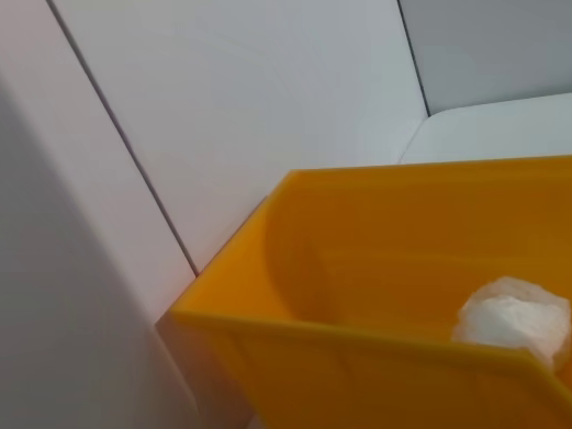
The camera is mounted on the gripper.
depth to the point at (136, 398) (inches)	14.0
straight-line distance the point at (524, 207) to the point at (126, 297) (inches)	8.4
nearer the camera, the point at (469, 421) or the point at (157, 48)	point at (469, 421)
lens-to-point at (524, 207) distance (inches)	13.9
